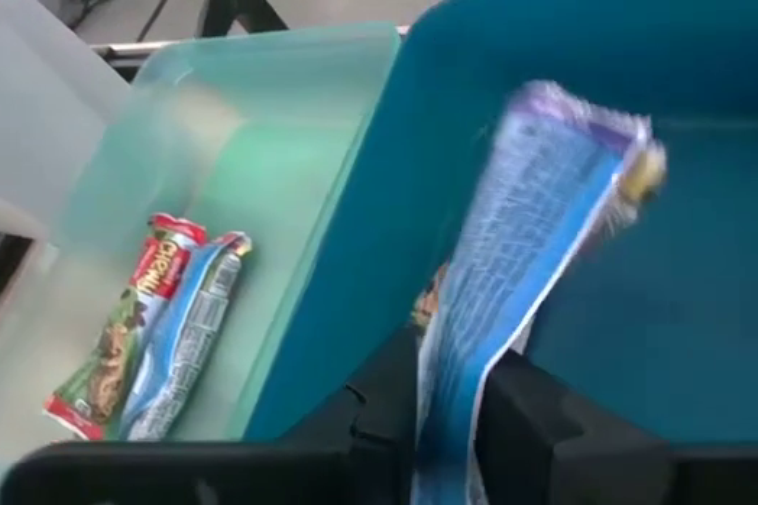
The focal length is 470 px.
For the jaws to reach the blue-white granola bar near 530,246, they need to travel 1 centimetre to the right, 3 centimetres up and 2 centimetres back.
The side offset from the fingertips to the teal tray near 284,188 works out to 8 centimetres to the left.
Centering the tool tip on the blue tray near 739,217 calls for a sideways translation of 11 centimetres to the right.
